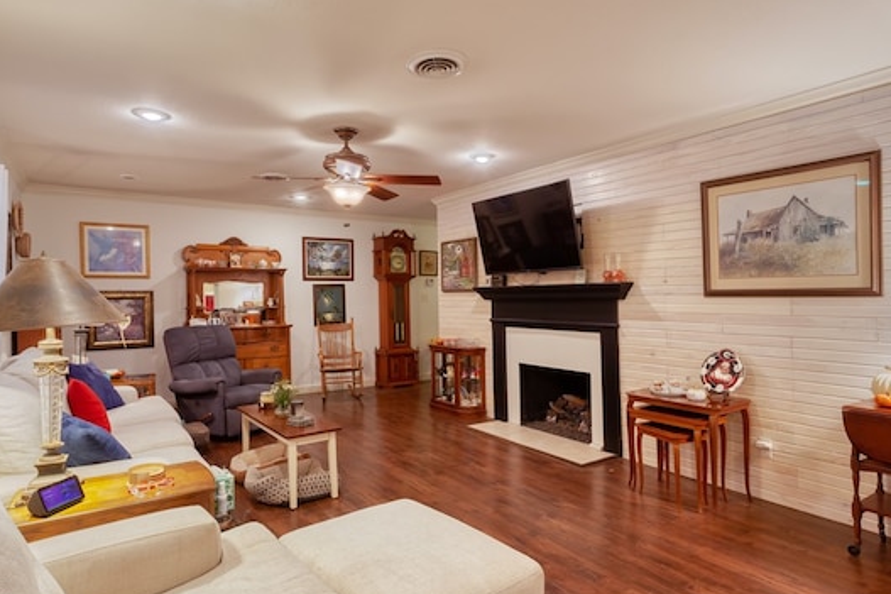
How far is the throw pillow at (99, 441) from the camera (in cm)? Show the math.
Opposite edges: (63, 452), (129, 452)
Physical span ≈ 29.4 cm
Span in pixels = 129 − 63 = 66 px
Focal length ≈ 520 px
Depth = focal length × physical span / span in pixels = 520 × 29.4 / 66 = 231.6 cm
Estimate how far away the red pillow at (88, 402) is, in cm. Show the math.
Opposite edges: (68, 379), (109, 432)
Physical span ≈ 35.7 cm
Span in pixels = √((109 − 68)² + (432 − 379)²) = 67 px
Depth = focal length × physical span / span in pixels = 520 × 35.7 / 67 = 277.1 cm
